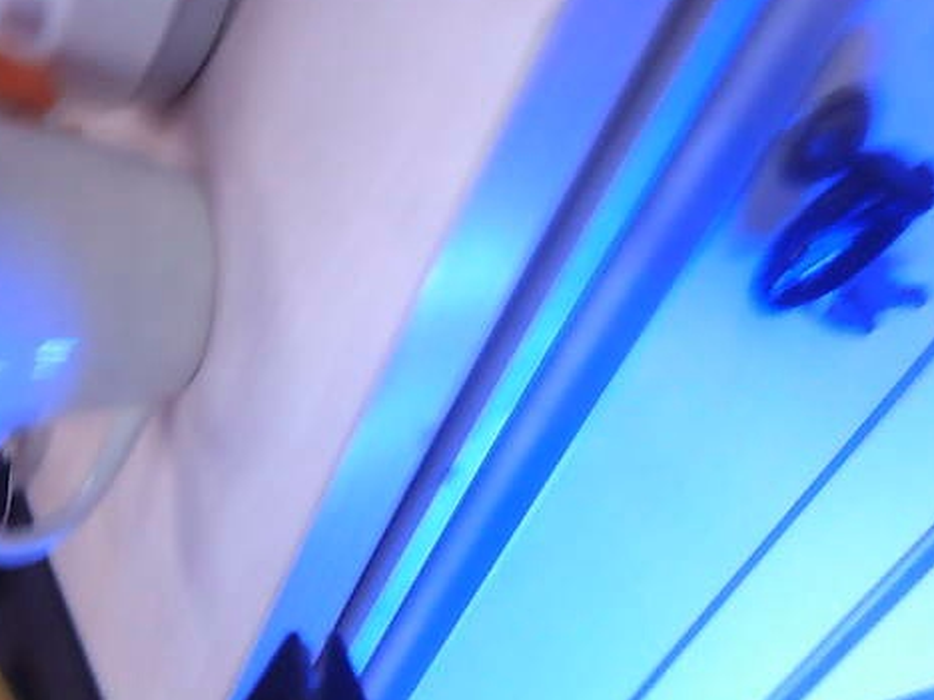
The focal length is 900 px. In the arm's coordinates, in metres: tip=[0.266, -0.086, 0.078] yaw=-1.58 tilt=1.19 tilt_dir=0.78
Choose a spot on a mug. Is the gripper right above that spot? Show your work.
Mug: pixel (54, 294)
Spot straight below the gripper: (717, 599)
Offset right in the picture ≈ -0.169 m
Offset up in the picture ≈ 0.057 m
Picture right, in the arm's axes = (cos(yaw), sin(yaw)) = (cos(-1.58), sin(-1.58)) = (-0.009, -1.000)
Picture up, in the arm's axes = (-sin(yaw), cos(yaw)) = (1.000, -0.009)
Move = offset right · picture right + offset up · picture up = -0.169 · (-0.009, -1.000) + 0.057 · (1.000, -0.009) = (0.059, 0.168) m
Target = tip + move = (0.266, -0.086) + (0.059, 0.168) = (0.325, 0.082) m
Length of the move = √(0.059² + 0.168²) = 0.178 m
Lined up (within 0.02 m)? 0.178 ≥ 0.02, so no
